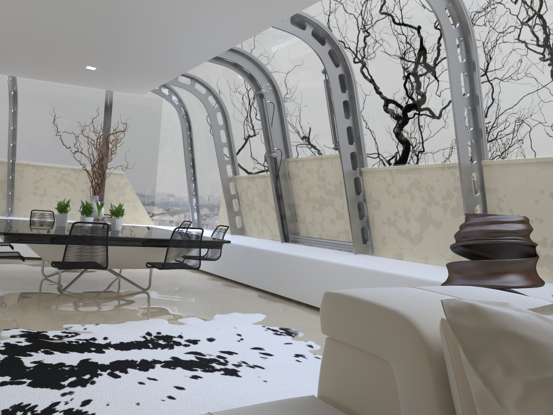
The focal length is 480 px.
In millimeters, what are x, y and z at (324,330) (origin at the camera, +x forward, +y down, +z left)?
(1755, 452, -177)

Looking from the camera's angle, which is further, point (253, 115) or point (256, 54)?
point (253, 115)

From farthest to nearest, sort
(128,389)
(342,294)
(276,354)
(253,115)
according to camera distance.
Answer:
(253,115) > (276,354) > (128,389) > (342,294)

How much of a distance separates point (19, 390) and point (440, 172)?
3885mm

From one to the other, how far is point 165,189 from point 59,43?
4346 mm

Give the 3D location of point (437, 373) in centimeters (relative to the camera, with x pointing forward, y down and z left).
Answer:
(136, 47, -46)

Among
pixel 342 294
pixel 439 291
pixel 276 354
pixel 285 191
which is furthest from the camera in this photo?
pixel 285 191

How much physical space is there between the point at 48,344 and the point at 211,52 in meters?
3.48

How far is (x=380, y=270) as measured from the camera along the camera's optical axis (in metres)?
4.93

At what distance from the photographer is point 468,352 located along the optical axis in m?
1.20

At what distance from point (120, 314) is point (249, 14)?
3.15 meters

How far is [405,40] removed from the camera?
15.4ft

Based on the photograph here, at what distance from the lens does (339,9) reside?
482 cm

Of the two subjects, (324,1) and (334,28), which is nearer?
(324,1)

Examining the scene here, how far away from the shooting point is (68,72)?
676cm

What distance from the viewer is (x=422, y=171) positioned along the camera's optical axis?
15.9ft

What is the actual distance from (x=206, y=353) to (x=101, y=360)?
2.51ft

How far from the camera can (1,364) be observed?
10.2 ft

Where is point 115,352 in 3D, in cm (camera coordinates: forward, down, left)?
(354, 107, 119)

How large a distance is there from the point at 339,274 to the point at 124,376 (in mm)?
2936

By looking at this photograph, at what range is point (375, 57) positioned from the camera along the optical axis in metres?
5.08

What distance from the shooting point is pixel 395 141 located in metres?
5.16

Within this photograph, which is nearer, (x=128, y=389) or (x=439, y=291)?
(x=439, y=291)
